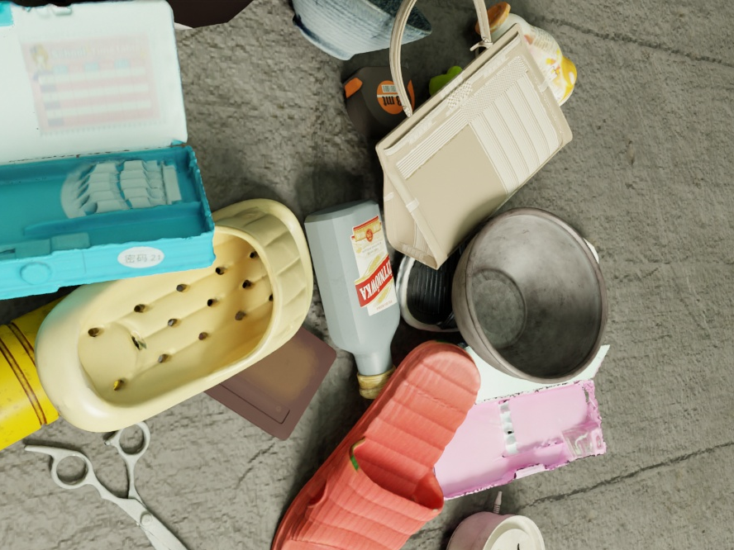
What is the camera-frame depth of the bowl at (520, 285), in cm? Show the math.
Edge pixels: (529, 208), (529, 381)
Actual span across the view: about 14.6 cm
Span in the image = 381 - 208 = 173 px
Focal length: about 760 px
Distance = focal length * actual span / span in the image = 760 * 14.6 / 173 = 64.1 cm
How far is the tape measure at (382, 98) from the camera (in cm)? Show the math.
Edge pixels: (377, 66), (377, 138)
Actual span across the view: about 6.1 cm
Span in the image = 138 - 66 = 72 px
Distance = focal length * actual span / span in the image = 760 * 6.1 / 72 = 64.4 cm
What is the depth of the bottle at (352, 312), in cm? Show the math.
Edge pixels: (330, 207), (374, 399)
Actual span across the view: about 16.3 cm
Span in the image = sqrt((374 - 330)^2 + (399 - 207)^2) = 197 px
Distance = focal length * actual span / span in the image = 760 * 16.3 / 197 = 62.9 cm
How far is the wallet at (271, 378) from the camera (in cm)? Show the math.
Edge pixels: (306, 328), (247, 421)
Actual span across the view: about 8.7 cm
Span in the image = sqrt((306 - 247)^2 + (421 - 328)^2) = 110 px
Distance = focal length * actual span / span in the image = 760 * 8.7 / 110 = 60.1 cm
